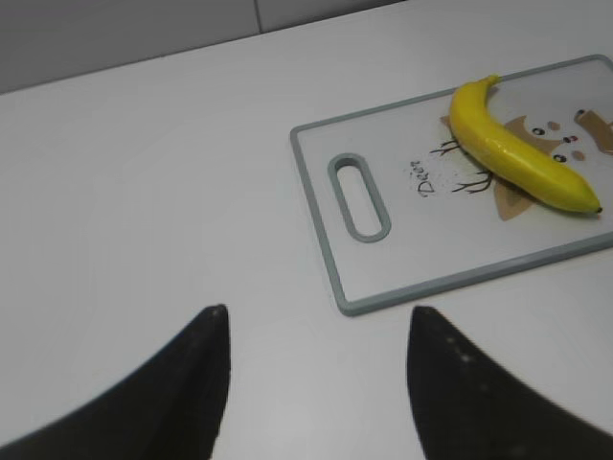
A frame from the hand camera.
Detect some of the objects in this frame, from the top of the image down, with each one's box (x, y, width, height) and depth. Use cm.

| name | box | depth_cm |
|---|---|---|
| white cutting board | [291, 56, 322, 259] | 41.3 |
| yellow banana | [449, 75, 153, 138] | 42.5 |

